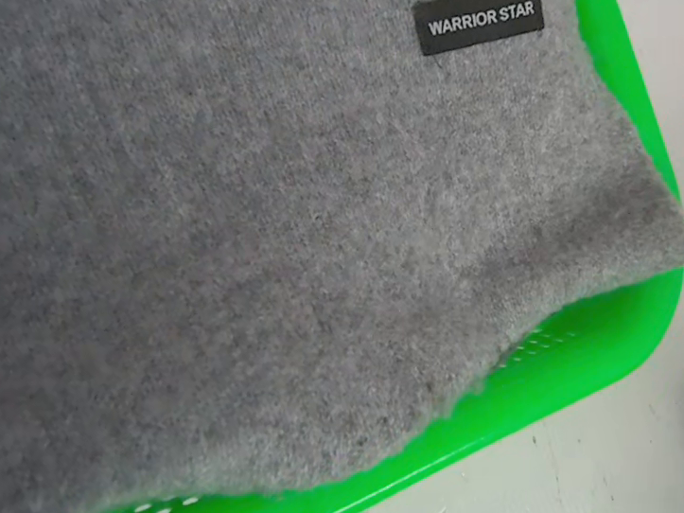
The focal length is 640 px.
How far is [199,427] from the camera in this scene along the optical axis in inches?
6.43

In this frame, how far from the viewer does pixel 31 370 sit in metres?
0.158

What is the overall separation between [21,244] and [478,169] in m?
0.143

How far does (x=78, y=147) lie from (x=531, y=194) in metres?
0.154

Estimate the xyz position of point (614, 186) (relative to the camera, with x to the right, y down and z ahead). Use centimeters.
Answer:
(10.8, -2.6, 24.0)

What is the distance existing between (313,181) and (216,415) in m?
0.068

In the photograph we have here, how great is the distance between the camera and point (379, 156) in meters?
0.205

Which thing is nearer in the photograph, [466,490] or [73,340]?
[73,340]

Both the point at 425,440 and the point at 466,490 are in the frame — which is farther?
the point at 466,490

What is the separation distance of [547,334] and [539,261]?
2.6 cm

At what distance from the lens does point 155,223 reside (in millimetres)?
177

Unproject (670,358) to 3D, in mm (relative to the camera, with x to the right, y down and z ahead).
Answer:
(199, 56, 376)

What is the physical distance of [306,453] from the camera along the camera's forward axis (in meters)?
0.174

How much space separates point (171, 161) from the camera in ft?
0.589

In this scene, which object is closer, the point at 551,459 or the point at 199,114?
the point at 199,114

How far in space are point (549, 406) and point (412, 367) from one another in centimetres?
5.4

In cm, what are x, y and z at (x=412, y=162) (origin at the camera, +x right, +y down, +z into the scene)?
(2.5, -3.0, 21.1)

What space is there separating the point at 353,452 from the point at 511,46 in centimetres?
13.9

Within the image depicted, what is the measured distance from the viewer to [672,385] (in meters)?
0.372

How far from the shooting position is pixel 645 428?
0.360 m

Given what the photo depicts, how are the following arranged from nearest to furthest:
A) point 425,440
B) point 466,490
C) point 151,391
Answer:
point 151,391 < point 425,440 < point 466,490

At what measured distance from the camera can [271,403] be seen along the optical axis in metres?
0.171

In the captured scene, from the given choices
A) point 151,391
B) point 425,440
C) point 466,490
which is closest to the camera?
point 151,391
